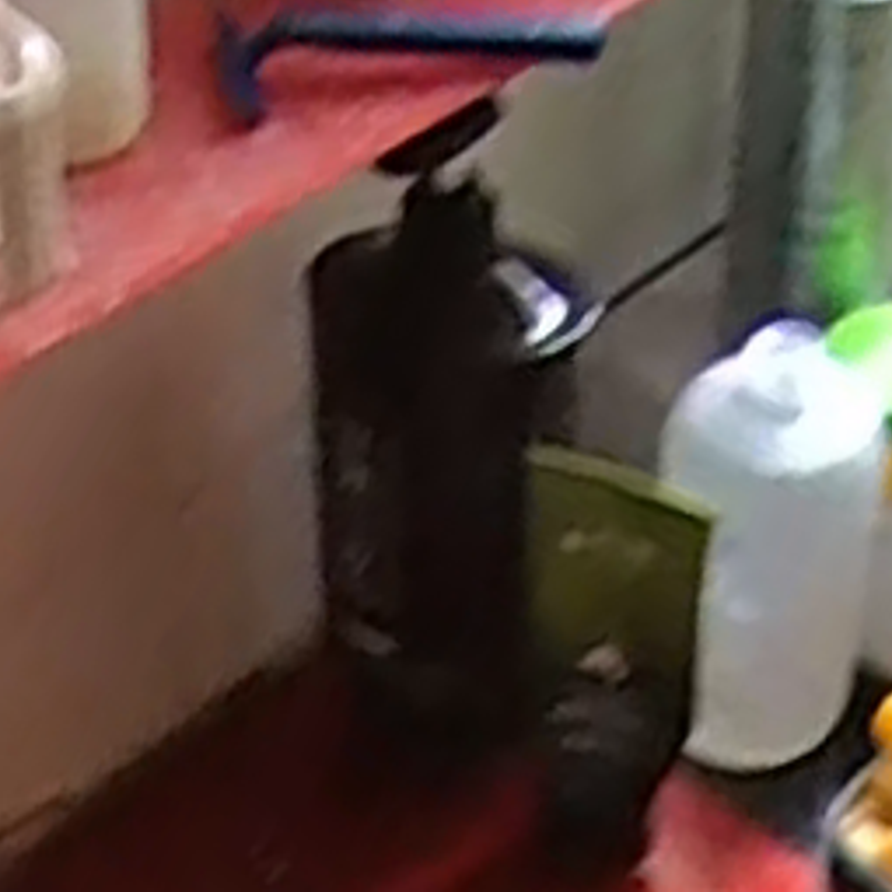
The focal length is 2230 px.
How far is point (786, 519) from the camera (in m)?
0.709
